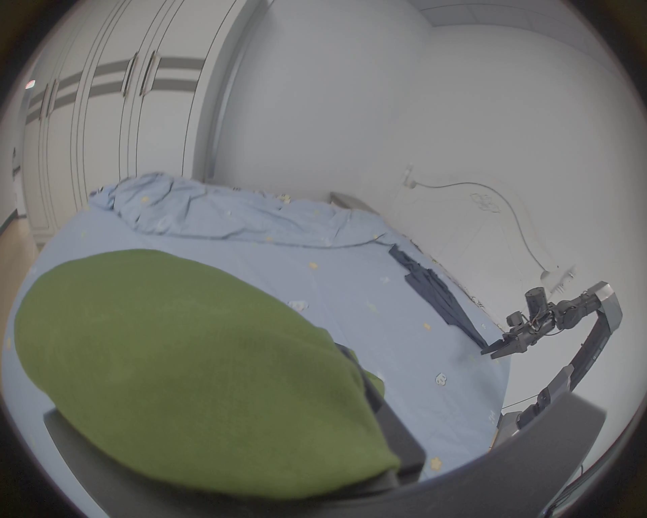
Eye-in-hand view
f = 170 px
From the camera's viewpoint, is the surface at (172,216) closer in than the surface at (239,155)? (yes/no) Yes.
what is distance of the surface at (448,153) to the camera 101.0 cm.
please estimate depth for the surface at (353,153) 156.7 cm.
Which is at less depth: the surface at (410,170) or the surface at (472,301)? The surface at (472,301).
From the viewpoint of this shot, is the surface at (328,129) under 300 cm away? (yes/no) Yes.
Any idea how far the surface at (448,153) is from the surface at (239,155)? 163.8 cm.
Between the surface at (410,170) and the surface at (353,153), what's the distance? 59.3 cm.
